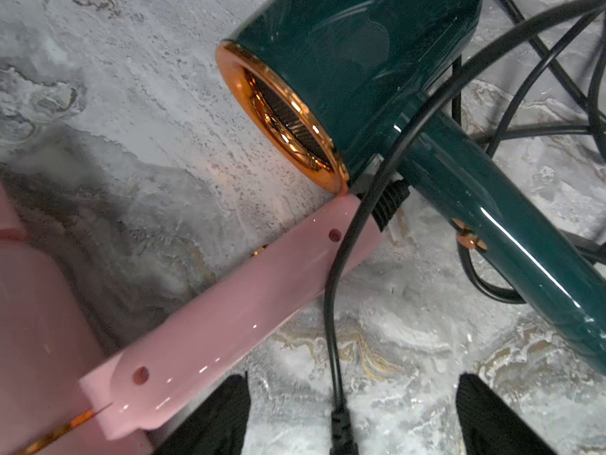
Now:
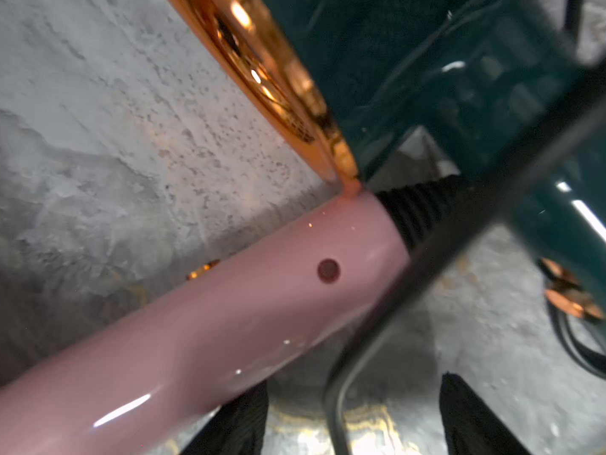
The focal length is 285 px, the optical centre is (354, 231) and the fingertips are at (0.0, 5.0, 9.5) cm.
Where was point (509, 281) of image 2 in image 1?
[434, 242]
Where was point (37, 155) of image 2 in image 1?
[132, 168]
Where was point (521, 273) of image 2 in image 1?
[441, 236]
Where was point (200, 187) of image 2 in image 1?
[238, 186]
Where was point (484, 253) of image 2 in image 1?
[418, 224]
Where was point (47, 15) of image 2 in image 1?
[144, 84]
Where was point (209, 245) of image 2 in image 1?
[243, 222]
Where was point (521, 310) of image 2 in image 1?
[443, 260]
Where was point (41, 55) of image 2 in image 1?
[138, 108]
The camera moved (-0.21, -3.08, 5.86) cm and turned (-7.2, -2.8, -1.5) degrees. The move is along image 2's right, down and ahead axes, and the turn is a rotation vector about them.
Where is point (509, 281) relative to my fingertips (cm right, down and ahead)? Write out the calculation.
Same point in image 1: (434, 242)
Lens distortion: small
With the camera's turn undone = (434, 242) rotated by (7.2, 2.8, 1.5) degrees = (450, 208)
Disparity in y = 208 - 281 = -73 px
Pixels from centre = 208 - 231 = -23 px
Depth = (focal length * move down - pixels from centre * move ahead) / disparity = (285 * (-3.08) - (-23) * 5.86) / (-73) = (-877.8 - (-134.78)) / (-73) = -743.02 / (-73) = 10.2 cm
Right of the camera = (x - centre x) * depth / focal length = (509 - 354) * 10.2 / 285 = 5.5 cm
Down from the camera = (y - centre y) * depth / focal length = (281 - 231) * 10.2 / 285 = 1.8 cm
From the fingertips = (right, down, depth) - fingertips = (5.5, 1.8, 10.2) - (0.0, 5.0, 9.5) = (5.5, -3.2, 0.7) cm
Would closing now pinch that exact spot? no
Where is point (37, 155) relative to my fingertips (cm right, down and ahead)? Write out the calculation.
Same point in image 1: (132, 168)
Lens distortion: small
With the camera's turn undone = (132, 168) rotated by (7.2, 2.8, 1.5) degrees = (148, 126)
Disparity in x = 148 - 37 = 111 px
Pixels from centre = 148 - 354 = -206 px
Depth = (focal length * move right - pixels from centre * move ahead) / disparity = (285 * (-0.21) - (-206) * 5.86) / 111 = (-59.85 - (-1207.16)) / 111 = 1147.31 / 111 = 10.3 cm
Right of the camera ≈ -11.5 cm
Down from the camera ≈ -2.6 cm
From the fingertips = (right, down, depth) - fingertips = (-11.5, -2.6, 10.3) - (0.0, 5.0, 9.5) = (-11.5, -7.6, 0.8) cm
Would closing now pinch that exact spot? no
